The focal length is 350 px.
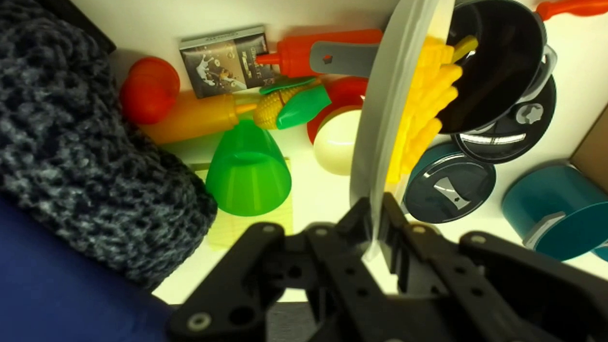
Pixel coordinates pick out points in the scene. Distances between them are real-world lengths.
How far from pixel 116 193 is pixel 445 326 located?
20.0 cm

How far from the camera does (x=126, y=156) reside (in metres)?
0.23

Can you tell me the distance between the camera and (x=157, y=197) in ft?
0.76

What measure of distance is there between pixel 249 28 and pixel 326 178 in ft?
0.66

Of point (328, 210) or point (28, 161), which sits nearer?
point (28, 161)

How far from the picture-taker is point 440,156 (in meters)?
0.42

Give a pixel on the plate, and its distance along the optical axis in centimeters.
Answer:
(388, 107), 14.4 centimeters

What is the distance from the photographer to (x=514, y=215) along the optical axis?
488mm

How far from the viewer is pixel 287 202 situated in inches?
17.89

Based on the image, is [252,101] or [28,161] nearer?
[28,161]

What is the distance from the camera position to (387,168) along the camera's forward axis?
0.15 metres

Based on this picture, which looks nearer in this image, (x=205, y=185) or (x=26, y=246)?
(x=26, y=246)

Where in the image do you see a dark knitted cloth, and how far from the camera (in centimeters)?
(74, 141), 20.3 centimeters

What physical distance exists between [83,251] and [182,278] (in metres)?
0.32

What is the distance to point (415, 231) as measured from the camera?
126 millimetres

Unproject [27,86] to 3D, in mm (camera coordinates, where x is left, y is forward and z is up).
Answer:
(149, 191, 45)

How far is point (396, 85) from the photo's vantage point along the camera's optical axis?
141 mm

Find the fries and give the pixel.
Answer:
(466, 47)

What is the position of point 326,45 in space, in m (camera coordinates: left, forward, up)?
(-0.016, 0.261, 0.093)

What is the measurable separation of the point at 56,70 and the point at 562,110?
0.51 meters
